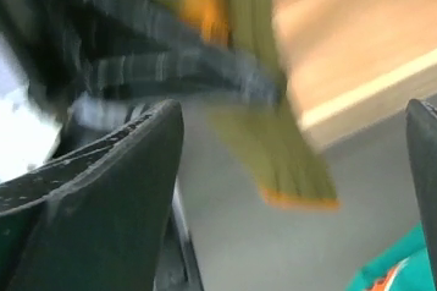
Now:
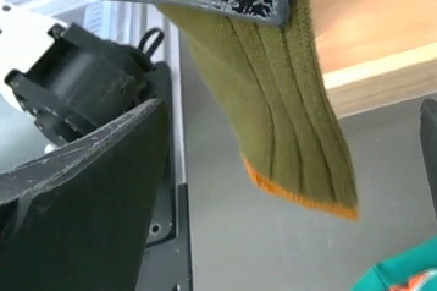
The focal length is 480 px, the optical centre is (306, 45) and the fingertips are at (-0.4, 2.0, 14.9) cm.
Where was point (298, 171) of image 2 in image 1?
[295, 185]
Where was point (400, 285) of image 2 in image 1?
[382, 277]
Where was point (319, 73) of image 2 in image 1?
[296, 124]
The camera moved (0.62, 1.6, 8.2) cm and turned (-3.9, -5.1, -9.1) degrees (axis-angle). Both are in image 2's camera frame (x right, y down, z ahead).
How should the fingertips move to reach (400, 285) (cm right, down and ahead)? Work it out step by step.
Same point in image 1: (382, 277)
Lens distortion: small
With the camera's turn undone = (382, 277) rotated by (3.9, 5.1, 9.1) degrees = (388, 253)
Disparity in y = 253 − 285 = -32 px
Pixels from centre = 253 − 45 = 208 px
Depth = (focal length × move down − pixels from centre × move ahead) ÷ disparity = (480 × 1.6 − 208 × 8.2) ÷ (-32) = (768 − 1705.6) ÷ (-32) = -937.6 ÷ (-32) = 29.3 cm
Right of the camera ≈ 5.9 cm
Down from the camera ≈ 14.7 cm
From the fingertips = (right, down, depth) − fingertips = (5.9, 14.7, 29.3) − (-0.4, 2.0, 14.9) = (6.3, 12.7, 14.4) cm
Between the fingers? no
